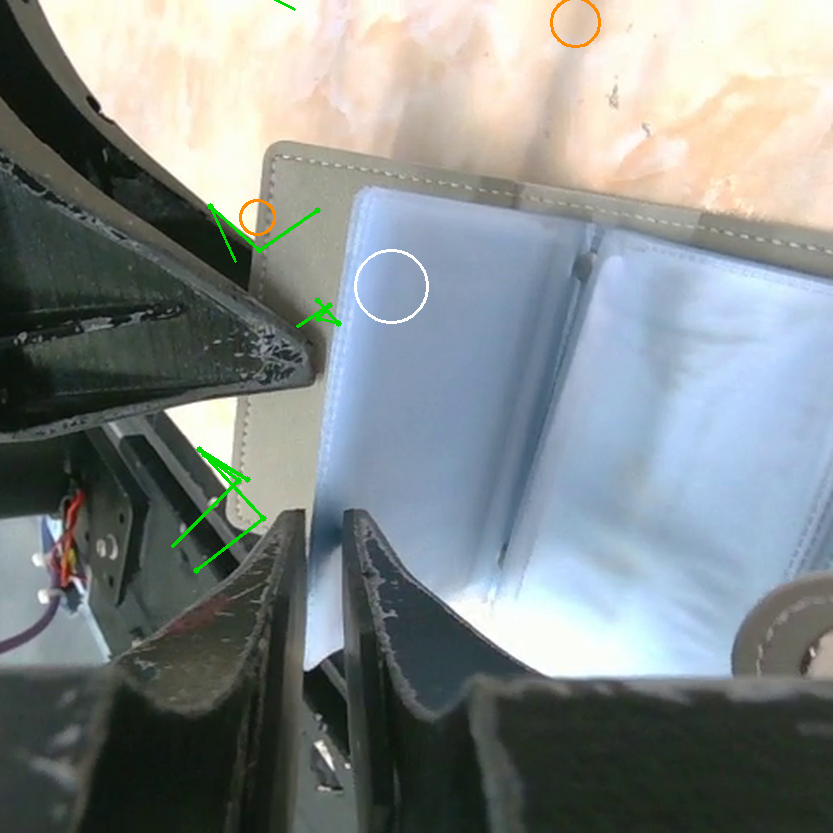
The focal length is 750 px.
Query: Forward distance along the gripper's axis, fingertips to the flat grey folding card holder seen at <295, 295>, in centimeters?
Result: 4.7 cm
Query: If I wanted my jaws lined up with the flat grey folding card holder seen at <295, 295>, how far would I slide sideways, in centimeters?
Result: left: 0.7 cm
